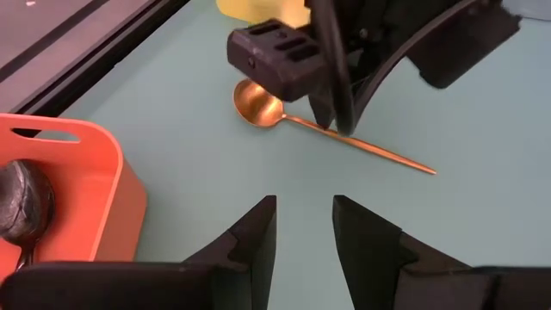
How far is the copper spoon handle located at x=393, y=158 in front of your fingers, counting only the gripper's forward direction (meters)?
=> Around 0.157 meters
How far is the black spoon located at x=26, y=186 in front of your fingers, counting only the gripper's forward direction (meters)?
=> Around 0.095 meters
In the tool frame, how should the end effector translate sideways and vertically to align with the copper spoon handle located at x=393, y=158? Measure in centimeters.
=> Right 10.0 centimeters, down 3.6 centimeters
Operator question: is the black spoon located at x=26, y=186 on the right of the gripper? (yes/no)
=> No
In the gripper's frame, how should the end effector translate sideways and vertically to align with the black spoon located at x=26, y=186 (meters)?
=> Left 0.204 meters, down 0.038 meters
